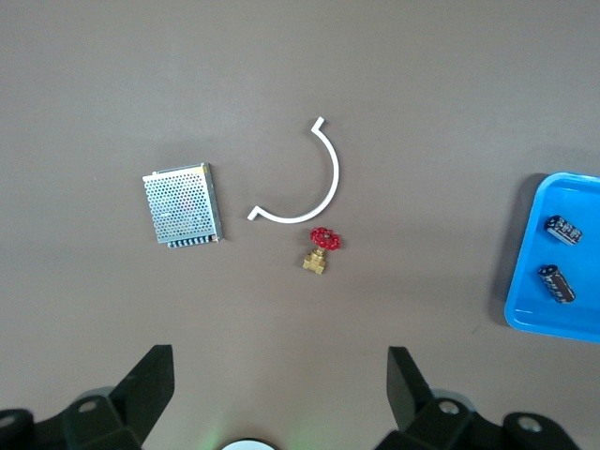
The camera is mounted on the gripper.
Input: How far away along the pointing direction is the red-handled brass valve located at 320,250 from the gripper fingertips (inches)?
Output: About 17.4 inches
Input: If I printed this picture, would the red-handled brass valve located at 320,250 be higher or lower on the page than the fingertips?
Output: Higher
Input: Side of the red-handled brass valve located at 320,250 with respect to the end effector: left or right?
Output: Right
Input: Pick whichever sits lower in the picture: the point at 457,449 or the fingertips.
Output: The point at 457,449
